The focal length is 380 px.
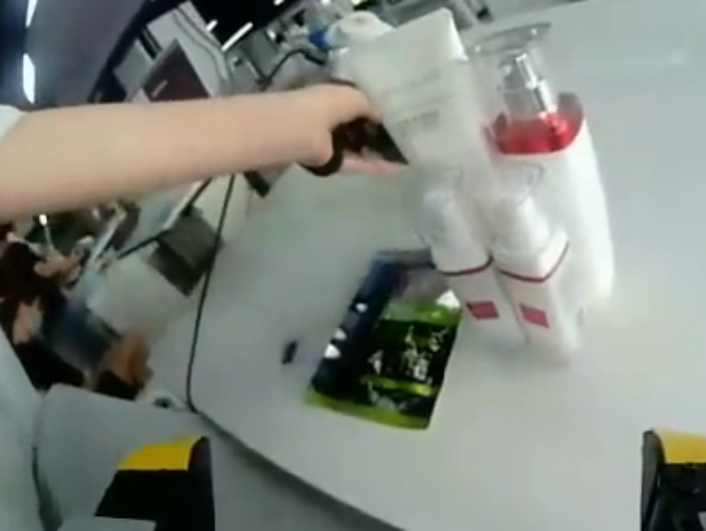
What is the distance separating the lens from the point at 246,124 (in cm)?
25.2

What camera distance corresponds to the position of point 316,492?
0.23 metres

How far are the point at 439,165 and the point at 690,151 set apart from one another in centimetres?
25.2

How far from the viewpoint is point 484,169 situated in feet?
0.50

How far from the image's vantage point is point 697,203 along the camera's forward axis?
0.19 metres

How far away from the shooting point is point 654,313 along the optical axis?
16.9 centimetres

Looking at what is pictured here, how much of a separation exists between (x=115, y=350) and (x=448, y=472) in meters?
1.71

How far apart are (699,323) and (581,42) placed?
60.8 cm

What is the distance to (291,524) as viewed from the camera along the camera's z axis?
0.22 meters

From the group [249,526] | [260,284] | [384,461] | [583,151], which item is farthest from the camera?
[260,284]

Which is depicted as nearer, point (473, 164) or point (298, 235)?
point (473, 164)

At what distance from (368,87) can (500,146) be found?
7.0 cm

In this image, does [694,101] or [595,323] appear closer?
[595,323]

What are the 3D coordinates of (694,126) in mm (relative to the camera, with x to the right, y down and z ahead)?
(314, -139, 233)

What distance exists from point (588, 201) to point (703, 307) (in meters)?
0.11

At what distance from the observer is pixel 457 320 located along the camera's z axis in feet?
0.84

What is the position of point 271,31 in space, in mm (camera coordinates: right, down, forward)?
(-1179, -2966, 4155)

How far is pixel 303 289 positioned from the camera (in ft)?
1.36

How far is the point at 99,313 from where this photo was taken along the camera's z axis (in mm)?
1572

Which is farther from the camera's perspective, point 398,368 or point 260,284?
point 260,284

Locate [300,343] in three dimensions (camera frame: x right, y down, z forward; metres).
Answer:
(-0.051, 0.072, 0.352)

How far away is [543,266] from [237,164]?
8.53 inches

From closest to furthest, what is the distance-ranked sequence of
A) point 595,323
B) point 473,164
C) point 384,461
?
1. point 473,164
2. point 595,323
3. point 384,461
